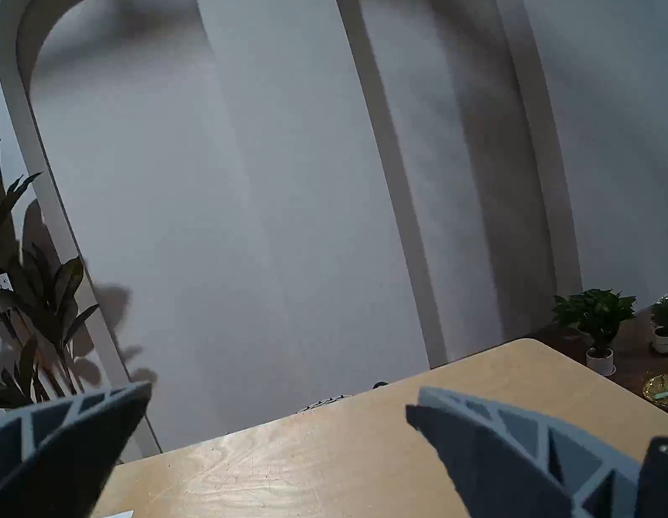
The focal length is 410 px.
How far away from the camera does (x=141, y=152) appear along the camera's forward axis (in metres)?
1.592

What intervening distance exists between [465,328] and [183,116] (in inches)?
62.93

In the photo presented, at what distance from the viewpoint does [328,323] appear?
5.453 feet

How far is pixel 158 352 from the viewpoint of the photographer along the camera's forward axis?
1.720 m

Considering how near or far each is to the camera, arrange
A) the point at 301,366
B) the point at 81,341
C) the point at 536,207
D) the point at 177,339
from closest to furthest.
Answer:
1. the point at 81,341
2. the point at 177,339
3. the point at 301,366
4. the point at 536,207

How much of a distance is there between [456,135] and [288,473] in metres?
1.758

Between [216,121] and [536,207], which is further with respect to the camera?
[536,207]

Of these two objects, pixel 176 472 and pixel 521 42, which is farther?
pixel 521 42

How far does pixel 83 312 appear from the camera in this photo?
138.4cm

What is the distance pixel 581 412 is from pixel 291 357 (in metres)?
1.554

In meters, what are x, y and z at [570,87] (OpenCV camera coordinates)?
(1.015, -0.732, 1.710)

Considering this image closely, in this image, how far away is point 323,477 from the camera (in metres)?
0.374

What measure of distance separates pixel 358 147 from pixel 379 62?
45.7cm

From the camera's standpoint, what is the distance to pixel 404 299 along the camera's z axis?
5.605 feet

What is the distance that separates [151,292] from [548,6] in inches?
82.58

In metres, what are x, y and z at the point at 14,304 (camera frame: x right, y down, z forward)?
(-1.121, 0.154, 1.253)

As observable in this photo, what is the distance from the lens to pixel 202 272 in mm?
1708

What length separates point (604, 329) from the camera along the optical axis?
1567 millimetres

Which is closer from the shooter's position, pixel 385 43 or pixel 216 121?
pixel 216 121

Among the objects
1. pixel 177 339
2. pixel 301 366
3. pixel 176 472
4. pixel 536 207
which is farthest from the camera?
pixel 536 207

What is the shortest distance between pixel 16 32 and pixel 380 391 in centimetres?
196.0

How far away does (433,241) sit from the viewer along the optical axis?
74.91 inches

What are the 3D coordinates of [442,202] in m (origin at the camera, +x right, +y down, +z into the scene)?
(0.491, -0.254, 1.886)
